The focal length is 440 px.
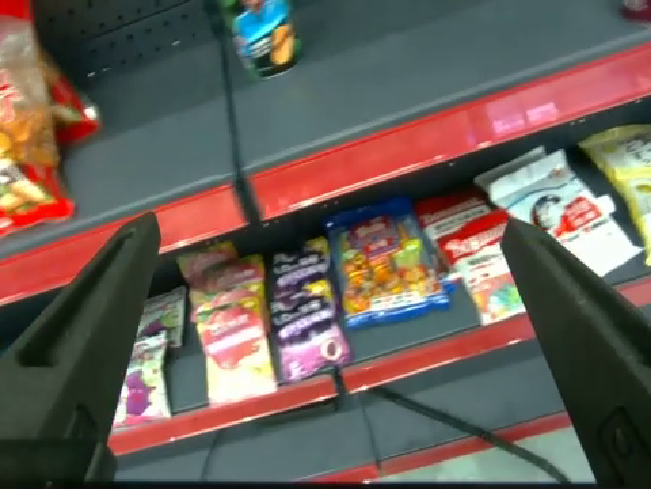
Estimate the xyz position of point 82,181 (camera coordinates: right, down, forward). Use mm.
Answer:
(-251, -65, 447)

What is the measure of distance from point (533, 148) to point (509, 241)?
2.718 feet

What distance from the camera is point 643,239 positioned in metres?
0.717

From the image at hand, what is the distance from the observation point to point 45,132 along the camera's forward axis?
1.462 ft

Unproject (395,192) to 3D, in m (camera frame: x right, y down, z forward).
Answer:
(0.130, -0.097, 0.853)

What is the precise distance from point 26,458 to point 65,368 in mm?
17

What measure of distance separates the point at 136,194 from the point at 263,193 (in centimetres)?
12.4

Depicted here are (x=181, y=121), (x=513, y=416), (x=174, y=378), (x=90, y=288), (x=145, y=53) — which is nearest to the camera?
(x=90, y=288)

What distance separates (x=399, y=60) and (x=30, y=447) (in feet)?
1.454

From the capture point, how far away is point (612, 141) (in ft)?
2.767

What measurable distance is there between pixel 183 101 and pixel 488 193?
1.740 ft

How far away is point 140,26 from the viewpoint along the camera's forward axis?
0.558m

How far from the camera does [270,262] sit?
0.853 m

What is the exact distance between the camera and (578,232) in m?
0.722

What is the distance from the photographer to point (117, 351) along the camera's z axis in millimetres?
95

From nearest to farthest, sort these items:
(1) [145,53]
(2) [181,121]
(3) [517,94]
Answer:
(3) [517,94] → (2) [181,121] → (1) [145,53]

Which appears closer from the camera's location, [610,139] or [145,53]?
[145,53]

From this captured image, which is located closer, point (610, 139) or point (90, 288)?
point (90, 288)

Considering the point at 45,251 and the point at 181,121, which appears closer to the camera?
the point at 45,251

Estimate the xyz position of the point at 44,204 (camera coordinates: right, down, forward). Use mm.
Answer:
(-263, -37, 402)

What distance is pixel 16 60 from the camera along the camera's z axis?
42.4 cm

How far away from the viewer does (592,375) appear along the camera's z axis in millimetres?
88

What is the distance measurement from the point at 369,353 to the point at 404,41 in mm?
448
